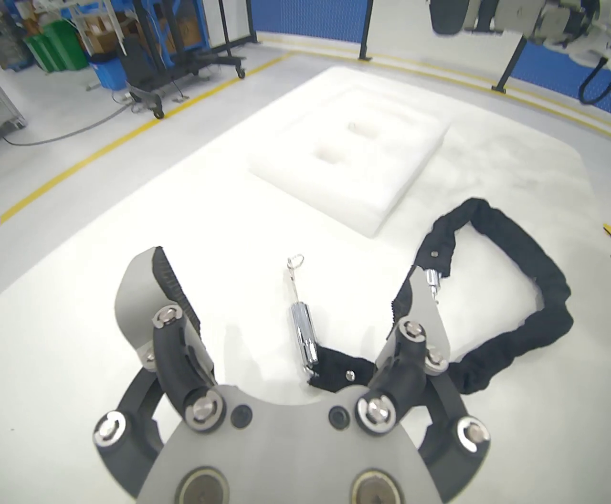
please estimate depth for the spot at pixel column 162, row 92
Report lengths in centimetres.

202.7 centimetres

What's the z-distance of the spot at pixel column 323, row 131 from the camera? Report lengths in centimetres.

34.0 centimetres

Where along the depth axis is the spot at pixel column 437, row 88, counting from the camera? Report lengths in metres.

2.071 metres

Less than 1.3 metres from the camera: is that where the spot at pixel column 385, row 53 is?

no

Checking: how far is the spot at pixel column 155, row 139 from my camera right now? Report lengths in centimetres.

155.0 centimetres

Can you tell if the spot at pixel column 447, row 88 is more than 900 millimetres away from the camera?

yes

